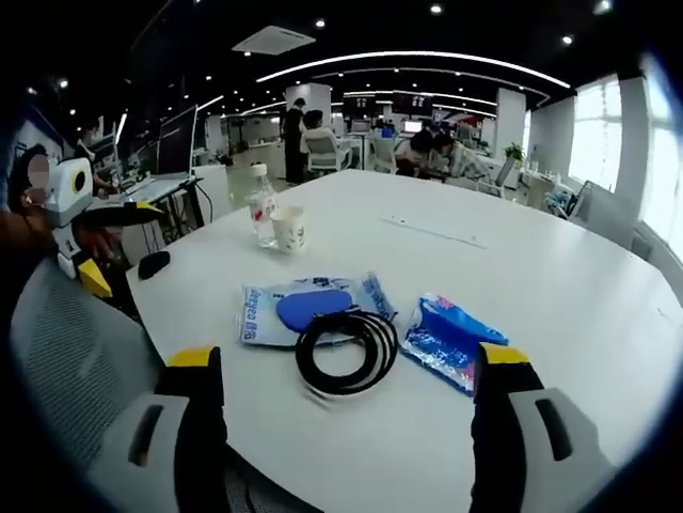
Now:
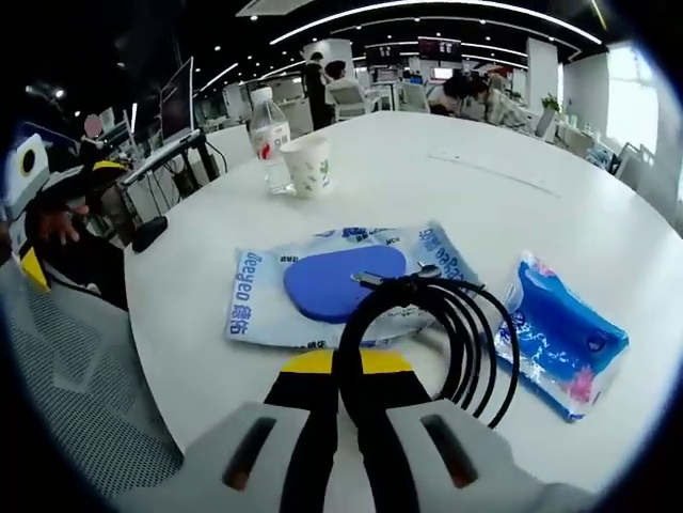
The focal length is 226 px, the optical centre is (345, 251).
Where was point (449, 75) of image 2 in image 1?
[418, 129]
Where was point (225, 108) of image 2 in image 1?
[204, 140]
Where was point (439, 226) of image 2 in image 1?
[375, 277]
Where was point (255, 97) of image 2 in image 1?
[254, 171]
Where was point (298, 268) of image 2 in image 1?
[284, 302]
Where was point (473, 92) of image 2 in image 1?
[437, 146]
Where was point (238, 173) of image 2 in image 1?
[229, 223]
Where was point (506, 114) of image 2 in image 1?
[467, 167]
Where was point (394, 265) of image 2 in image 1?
[344, 302]
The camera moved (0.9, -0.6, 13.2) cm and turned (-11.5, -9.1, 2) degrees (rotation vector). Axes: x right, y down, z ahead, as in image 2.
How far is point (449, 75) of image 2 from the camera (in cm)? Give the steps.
Same point in image 1: (418, 129)
Lens distortion: too large to triangulate
Estimated depth ≈ 208.9 cm
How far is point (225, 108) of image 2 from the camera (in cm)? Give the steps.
Same point in image 1: (204, 140)
Lens distortion: too large to triangulate
Estimated depth ≈ 424.1 cm
